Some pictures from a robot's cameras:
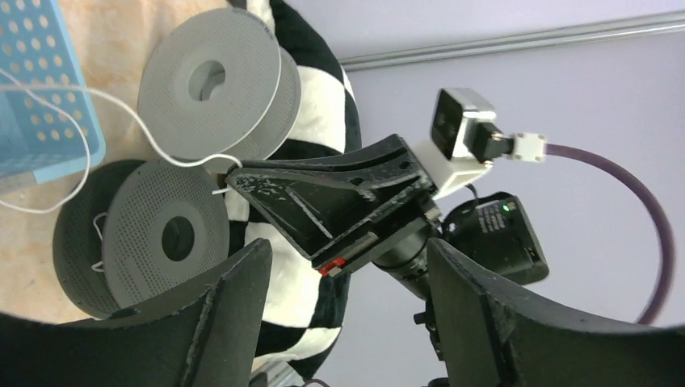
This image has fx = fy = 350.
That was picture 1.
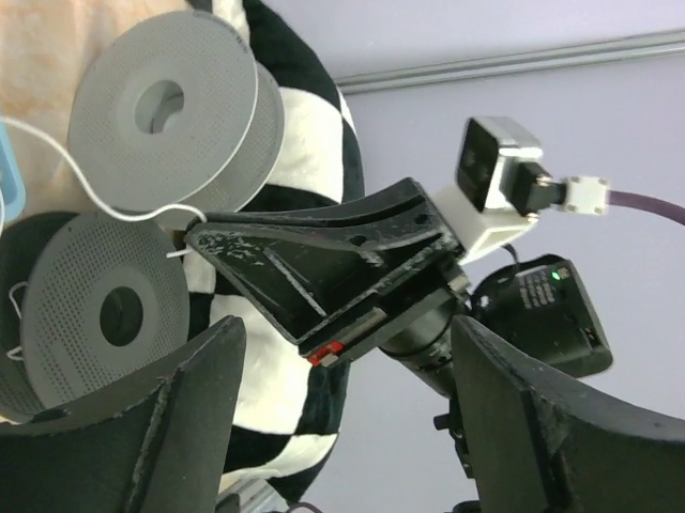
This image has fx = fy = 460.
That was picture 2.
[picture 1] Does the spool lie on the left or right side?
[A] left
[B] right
A
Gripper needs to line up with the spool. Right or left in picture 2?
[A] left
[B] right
A
